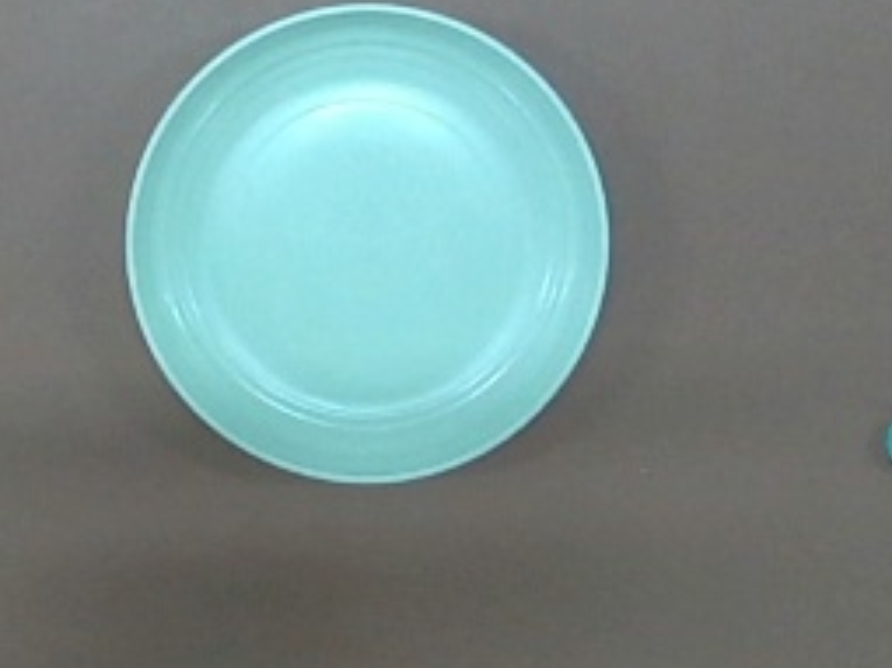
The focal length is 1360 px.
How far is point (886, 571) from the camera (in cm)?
58.8
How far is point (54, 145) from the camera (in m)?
0.579
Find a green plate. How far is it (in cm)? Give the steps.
Position in the image: (365, 211)
Edge pixels: (198, 74), (534, 410)
Apparent size = √((534 − 198)² + (410 − 74)²) = 475 px
Real size ≈ 19.6 cm
Distance from the camera = focal length × real size / apparent size = 1360 × 19.6 / 475 = 56.1 cm
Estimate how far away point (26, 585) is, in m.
0.599
